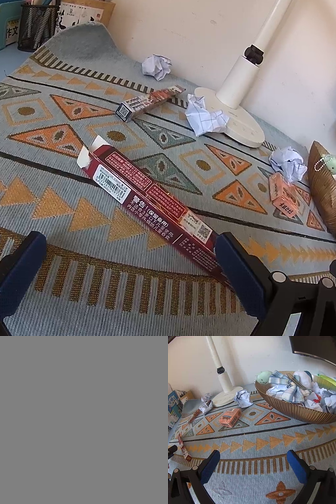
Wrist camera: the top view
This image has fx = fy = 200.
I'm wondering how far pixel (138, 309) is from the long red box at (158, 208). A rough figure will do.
7 cm
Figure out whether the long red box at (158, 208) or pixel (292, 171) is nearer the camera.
The long red box at (158, 208)
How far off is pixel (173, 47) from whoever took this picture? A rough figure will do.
36 cm
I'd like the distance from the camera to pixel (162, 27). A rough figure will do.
33 cm
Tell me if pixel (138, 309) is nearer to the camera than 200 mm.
Yes
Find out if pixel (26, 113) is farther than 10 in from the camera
No
